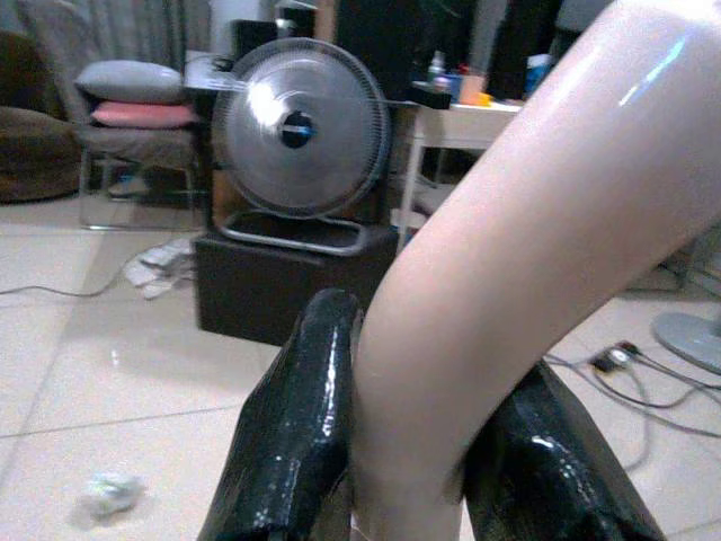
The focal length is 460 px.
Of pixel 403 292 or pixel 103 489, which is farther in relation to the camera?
pixel 103 489

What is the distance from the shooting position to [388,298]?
0.215 ft

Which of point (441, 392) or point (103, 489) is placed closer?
point (441, 392)

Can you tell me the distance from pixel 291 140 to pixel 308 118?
0.217 ft

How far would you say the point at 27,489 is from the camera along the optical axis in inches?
34.77

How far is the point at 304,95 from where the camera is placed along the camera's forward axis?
1.124 meters

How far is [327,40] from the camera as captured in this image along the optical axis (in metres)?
1.273

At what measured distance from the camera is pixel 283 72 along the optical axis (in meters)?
1.128

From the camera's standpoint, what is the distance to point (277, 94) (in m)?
1.127

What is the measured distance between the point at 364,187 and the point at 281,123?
25.8cm

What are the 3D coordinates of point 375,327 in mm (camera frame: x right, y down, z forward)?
(2, 9, 65)

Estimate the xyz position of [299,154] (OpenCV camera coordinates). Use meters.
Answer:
(-0.154, -0.271, 1.133)

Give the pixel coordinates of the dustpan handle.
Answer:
[507, 259]

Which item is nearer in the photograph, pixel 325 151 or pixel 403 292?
pixel 403 292

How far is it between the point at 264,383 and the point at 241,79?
1203mm

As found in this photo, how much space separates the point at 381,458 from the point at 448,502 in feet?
0.053

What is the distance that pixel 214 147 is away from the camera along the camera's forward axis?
1178mm

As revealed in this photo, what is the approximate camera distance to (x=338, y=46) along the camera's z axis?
123.1 cm
